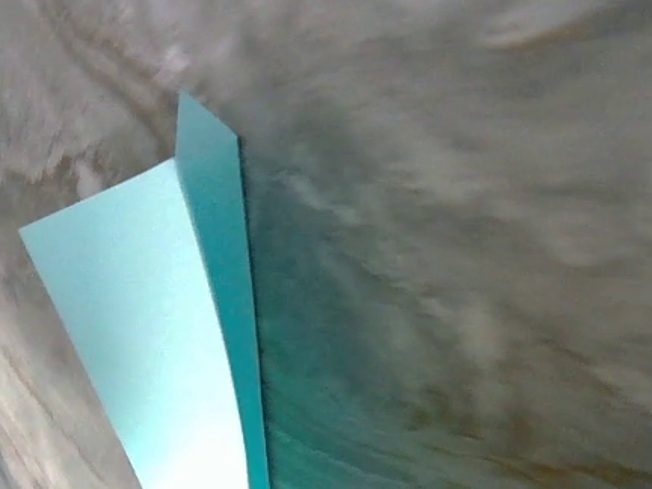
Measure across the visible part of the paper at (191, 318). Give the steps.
True size ≈ 6.9 cm
Opposite edges: (126, 182), (268, 477)
Size in pixels = √((268 − 126)² + (477 − 182)²) = 327 px
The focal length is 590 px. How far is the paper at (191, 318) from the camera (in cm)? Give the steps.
Distance from the camera = focal length × true size ÷ size in pixels = 590 × 6.9 ÷ 327 = 12.4 cm
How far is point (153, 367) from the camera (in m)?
0.139
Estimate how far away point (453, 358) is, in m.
0.077
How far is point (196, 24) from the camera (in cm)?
8.9
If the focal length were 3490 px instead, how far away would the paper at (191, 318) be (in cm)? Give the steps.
Distance from the camera = focal length × true size ÷ size in pixels = 3490 × 6.9 ÷ 327 = 73.6 cm
